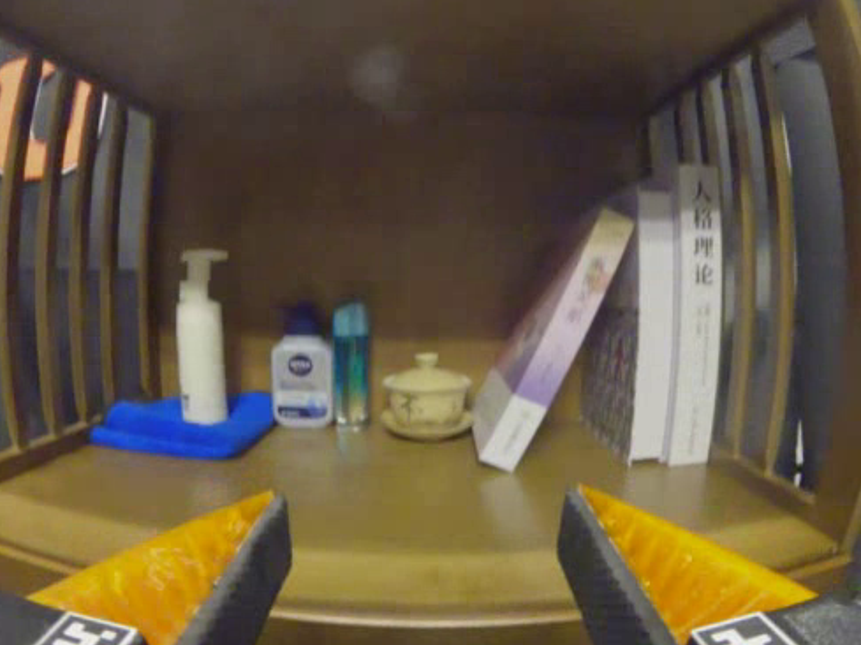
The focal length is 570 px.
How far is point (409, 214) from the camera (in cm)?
55.5
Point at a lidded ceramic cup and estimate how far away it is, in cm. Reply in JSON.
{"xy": [428, 397], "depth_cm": 47.5}
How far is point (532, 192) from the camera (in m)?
0.554
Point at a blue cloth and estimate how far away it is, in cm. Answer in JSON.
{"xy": [182, 429], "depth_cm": 41.8}
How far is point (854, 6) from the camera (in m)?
0.217
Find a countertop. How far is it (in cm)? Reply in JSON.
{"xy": [411, 522], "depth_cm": 31.7}
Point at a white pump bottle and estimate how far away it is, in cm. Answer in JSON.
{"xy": [199, 337], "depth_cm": 48.0}
